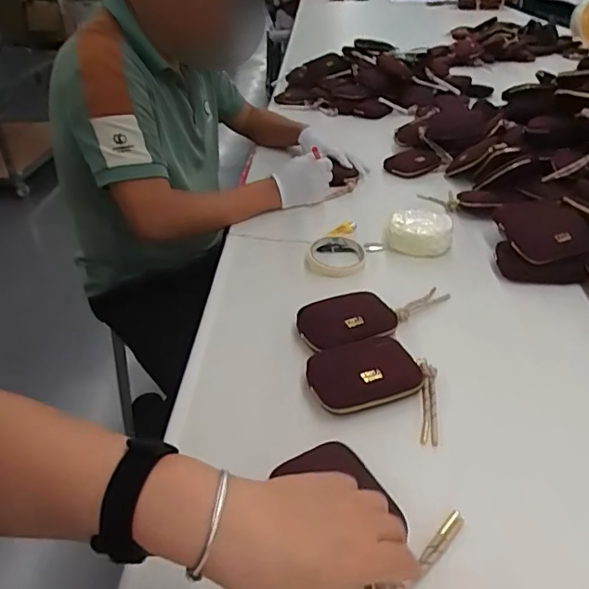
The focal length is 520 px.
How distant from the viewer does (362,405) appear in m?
0.534

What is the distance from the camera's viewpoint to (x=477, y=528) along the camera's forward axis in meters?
0.452

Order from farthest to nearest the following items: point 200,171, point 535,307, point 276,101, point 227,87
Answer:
point 276,101 → point 227,87 → point 200,171 → point 535,307

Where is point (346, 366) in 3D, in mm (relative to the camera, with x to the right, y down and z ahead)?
(57, 77, 562)

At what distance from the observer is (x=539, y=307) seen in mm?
708

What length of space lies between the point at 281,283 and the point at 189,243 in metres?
0.387

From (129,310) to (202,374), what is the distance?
0.411 meters

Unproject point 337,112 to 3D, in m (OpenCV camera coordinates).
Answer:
(0.125, -0.525, 1.474)

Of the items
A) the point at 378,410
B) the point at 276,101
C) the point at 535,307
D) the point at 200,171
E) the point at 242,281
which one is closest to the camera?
the point at 378,410

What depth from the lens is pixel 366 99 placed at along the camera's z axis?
4.825 ft

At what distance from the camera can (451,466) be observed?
495 mm

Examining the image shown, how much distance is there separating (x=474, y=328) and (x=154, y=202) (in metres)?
0.536

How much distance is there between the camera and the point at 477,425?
1.774 feet

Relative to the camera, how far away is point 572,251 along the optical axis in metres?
0.721

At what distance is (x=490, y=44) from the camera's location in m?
2.077

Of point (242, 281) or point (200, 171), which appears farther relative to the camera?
point (200, 171)

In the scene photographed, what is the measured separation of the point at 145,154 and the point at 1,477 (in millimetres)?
614

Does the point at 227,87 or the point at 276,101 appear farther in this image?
the point at 276,101

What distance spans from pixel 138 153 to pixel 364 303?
443mm

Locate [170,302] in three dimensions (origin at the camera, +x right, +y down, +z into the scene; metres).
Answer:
(-0.242, 0.015, 1.026)

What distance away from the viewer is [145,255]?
44.64 inches

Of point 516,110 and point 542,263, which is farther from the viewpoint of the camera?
point 516,110

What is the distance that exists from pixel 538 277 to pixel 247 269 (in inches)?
16.91
